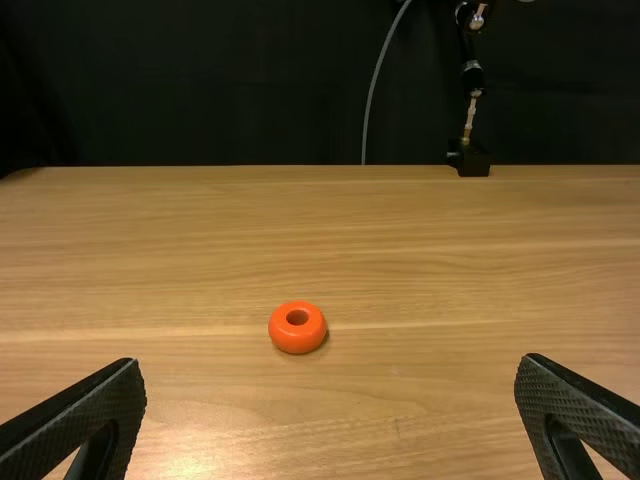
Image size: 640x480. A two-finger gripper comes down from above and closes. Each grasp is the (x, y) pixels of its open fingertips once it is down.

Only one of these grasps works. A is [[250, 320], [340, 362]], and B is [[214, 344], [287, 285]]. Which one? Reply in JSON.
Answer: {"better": "A", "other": "misses"}

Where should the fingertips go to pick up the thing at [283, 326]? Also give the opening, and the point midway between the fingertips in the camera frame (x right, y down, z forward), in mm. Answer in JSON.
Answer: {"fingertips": [[255, 335], [338, 333]], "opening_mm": 63, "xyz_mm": [-20, 74, 299]}

